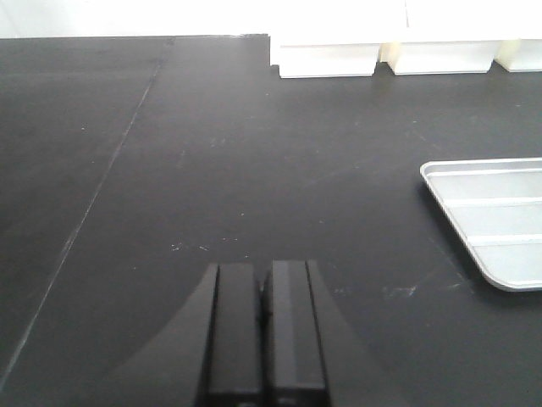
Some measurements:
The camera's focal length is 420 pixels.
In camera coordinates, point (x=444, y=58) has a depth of 56.5 cm.
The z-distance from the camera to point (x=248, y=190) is 37.5 cm.
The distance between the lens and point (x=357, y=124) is 46.9 cm.
